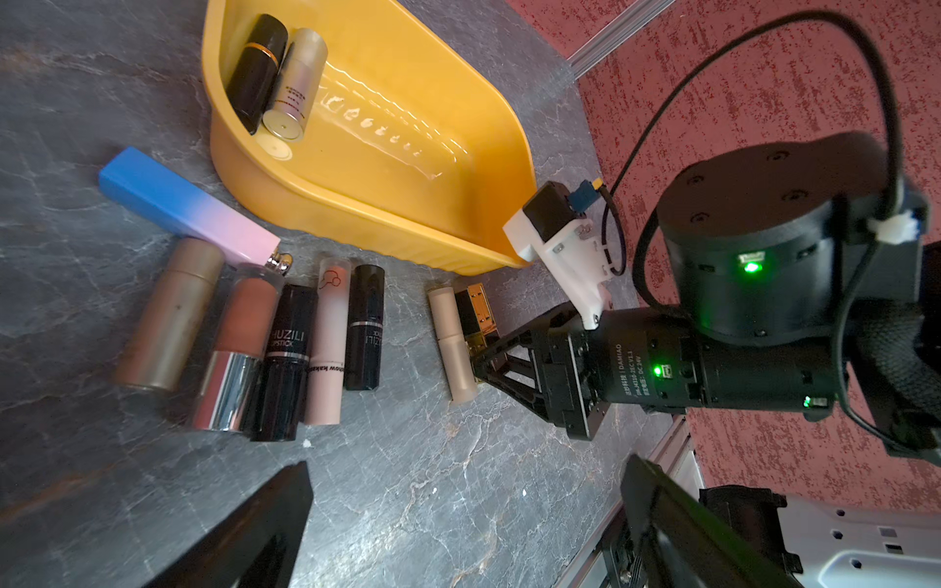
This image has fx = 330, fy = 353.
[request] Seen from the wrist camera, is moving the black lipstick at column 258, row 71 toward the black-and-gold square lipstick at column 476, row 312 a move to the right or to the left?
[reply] Right
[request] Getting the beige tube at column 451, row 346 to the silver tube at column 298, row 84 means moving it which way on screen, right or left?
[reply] Left
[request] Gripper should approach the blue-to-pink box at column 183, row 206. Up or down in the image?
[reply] Up
